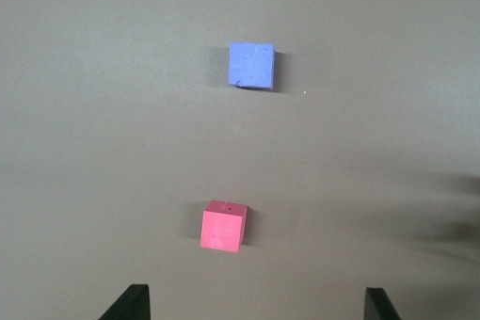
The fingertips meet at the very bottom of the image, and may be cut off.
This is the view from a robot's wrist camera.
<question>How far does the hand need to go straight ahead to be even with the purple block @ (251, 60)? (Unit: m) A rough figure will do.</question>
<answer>0.36 metres</answer>
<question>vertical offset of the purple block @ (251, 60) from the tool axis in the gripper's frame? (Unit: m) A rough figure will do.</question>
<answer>up by 0.18 metres</answer>
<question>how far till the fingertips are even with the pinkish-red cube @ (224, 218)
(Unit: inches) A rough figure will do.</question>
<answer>15 inches</answer>
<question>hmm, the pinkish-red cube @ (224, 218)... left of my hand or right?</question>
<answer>left</answer>
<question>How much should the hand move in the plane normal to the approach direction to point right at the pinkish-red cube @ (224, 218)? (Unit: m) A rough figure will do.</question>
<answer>left by 0.07 metres; down by 0.04 metres</answer>
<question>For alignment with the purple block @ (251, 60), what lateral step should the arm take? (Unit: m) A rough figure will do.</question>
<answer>left by 0.03 metres</answer>
